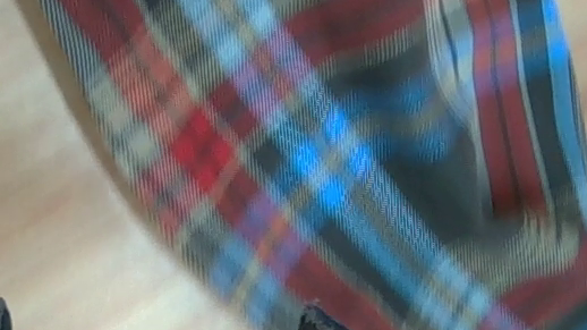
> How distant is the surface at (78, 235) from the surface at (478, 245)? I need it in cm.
roughly 12.7 cm
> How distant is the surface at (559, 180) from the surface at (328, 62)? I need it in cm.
roughly 10.0 cm
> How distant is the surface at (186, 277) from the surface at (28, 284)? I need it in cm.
roughly 4.4 cm
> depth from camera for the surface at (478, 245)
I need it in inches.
Roughly 9.6 in from the viewpoint.
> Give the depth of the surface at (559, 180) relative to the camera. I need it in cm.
The depth is 25.9 cm.
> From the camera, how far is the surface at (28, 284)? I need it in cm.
Depth: 17.9 cm.
